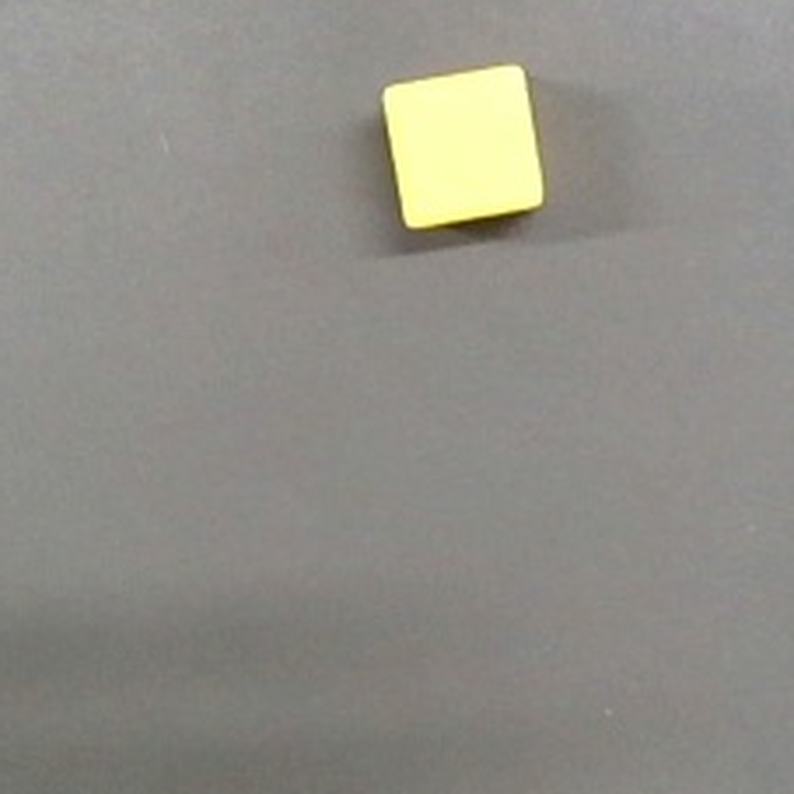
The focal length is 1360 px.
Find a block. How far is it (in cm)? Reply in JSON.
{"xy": [466, 141], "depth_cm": 46.7}
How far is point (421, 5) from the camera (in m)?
0.51
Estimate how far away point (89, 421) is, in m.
0.55
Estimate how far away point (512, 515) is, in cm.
54.5
